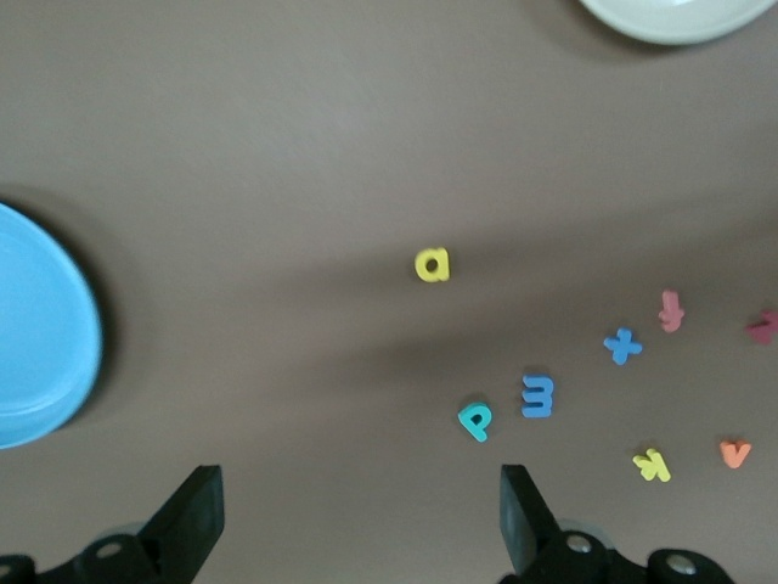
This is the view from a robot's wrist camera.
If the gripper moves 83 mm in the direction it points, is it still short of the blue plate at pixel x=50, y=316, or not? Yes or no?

Yes

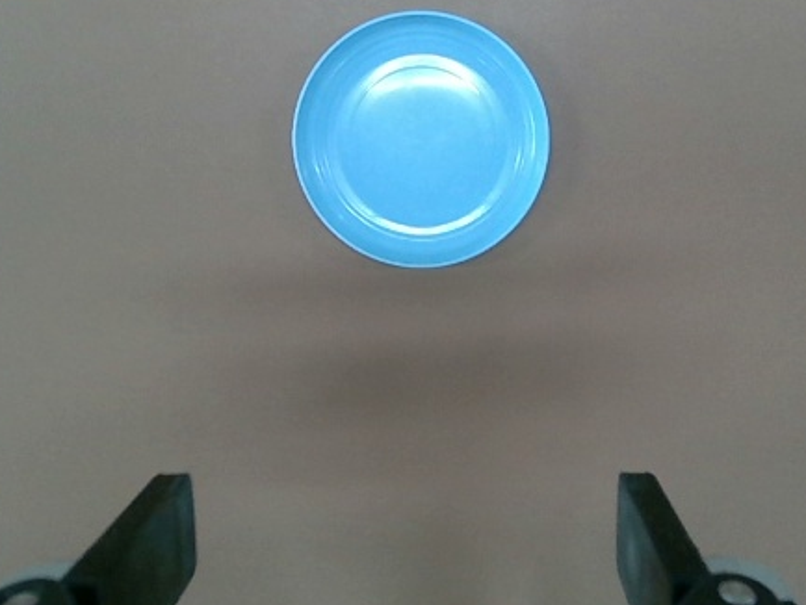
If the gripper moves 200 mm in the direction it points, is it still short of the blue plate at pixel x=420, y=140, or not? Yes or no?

Yes

